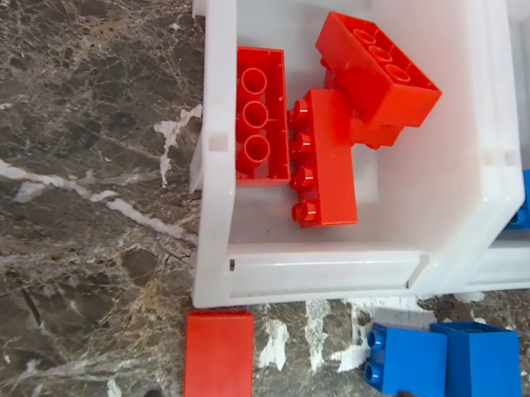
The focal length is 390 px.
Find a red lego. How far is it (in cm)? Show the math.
Position in the image: (218, 329)
Edges: (185, 362), (253, 365)
Span in pixels = √((253 - 185)² + (365 - 362)²) = 68 px
Real span ≈ 3.1 cm
Distance = focal length × real span / span in pixels = 390 × 3.1 / 68 = 17.8 cm
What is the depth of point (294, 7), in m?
0.230
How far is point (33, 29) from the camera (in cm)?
19.3
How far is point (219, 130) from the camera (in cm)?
13.1
